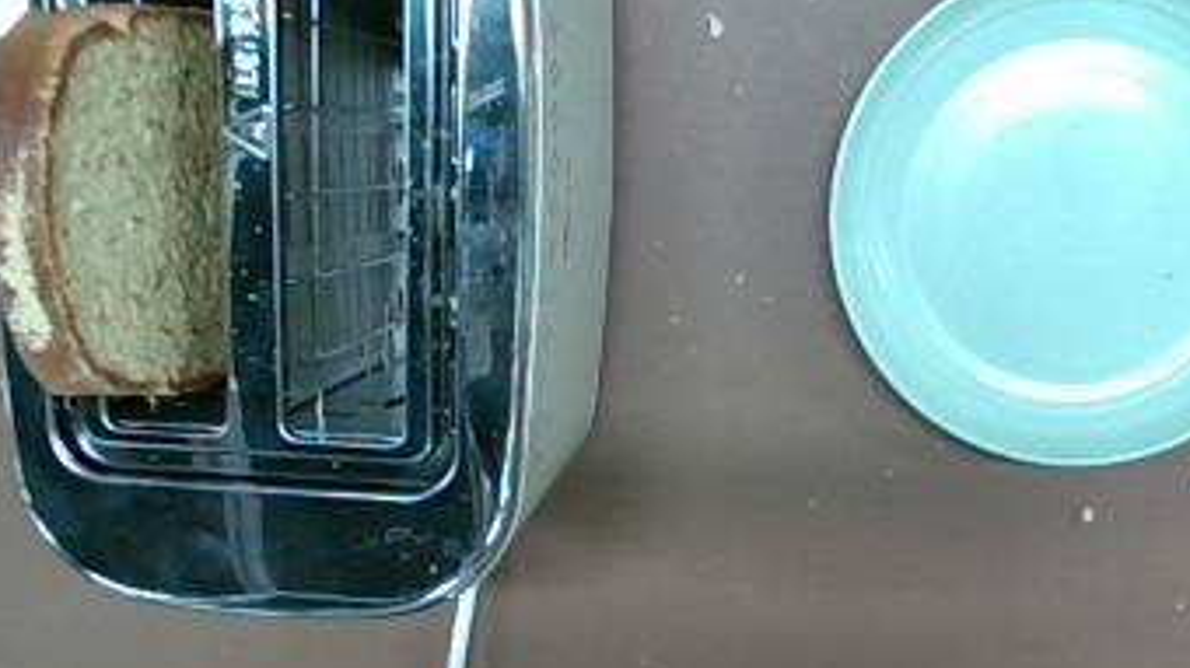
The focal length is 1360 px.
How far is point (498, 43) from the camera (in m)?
0.364
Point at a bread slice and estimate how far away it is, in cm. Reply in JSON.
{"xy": [103, 96], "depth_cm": 34.4}
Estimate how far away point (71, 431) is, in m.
0.387
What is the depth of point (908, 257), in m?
0.547
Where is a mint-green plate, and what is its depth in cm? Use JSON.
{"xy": [1090, 176], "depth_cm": 54.0}
